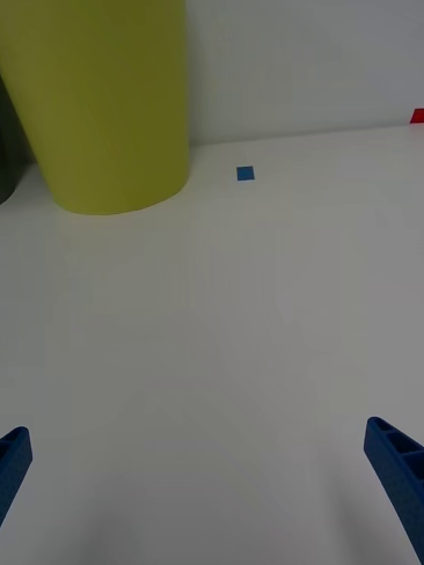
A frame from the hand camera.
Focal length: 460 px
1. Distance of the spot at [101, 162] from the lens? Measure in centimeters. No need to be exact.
43 centimeters
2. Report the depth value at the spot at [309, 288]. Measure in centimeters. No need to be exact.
34 centimeters
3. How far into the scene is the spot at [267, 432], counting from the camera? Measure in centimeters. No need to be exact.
24 centimeters
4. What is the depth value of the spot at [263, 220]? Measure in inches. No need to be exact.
17 inches
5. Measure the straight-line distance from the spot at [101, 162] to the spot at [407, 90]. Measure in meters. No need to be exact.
0.38 meters
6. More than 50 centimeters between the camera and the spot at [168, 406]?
no
